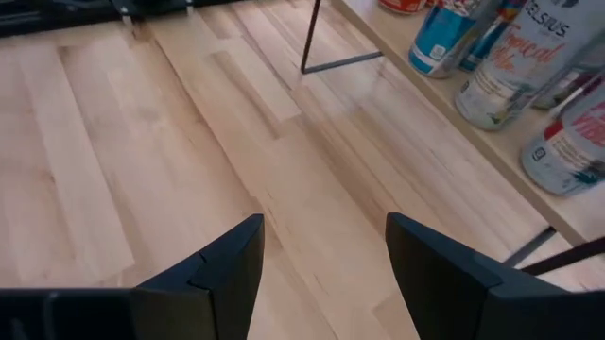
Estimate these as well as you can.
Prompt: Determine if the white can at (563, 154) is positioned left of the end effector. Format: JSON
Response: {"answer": false}

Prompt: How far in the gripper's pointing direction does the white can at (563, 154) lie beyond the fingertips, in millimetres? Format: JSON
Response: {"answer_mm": 129}

